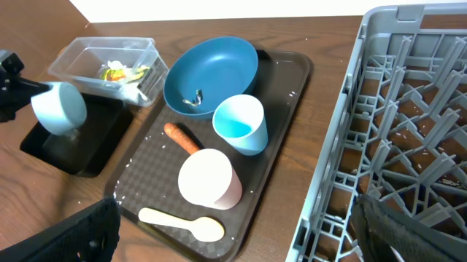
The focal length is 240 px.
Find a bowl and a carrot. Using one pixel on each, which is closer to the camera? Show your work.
Bowl: pixel (211, 76), depth ≈ 52.1 cm
Carrot: pixel (174, 132), depth ≈ 45.1 cm
Depths: 45.1 < 52.1
Answer: carrot
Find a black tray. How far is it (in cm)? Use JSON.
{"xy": [143, 188], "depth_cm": 43.9}
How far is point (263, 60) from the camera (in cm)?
49.6
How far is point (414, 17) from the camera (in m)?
0.33
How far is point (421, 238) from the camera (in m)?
0.06
